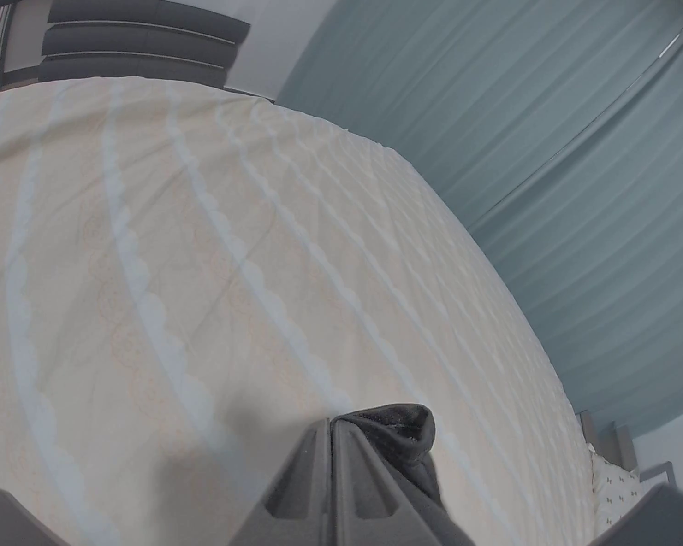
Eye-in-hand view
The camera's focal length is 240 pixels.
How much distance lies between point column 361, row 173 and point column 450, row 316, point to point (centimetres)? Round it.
33 centimetres
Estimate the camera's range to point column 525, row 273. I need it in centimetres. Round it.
100 centimetres
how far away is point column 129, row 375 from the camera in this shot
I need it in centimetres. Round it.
9 centimetres
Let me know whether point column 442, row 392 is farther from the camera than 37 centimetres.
no
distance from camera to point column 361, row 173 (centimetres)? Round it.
48 centimetres
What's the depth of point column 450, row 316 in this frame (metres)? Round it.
0.33 metres
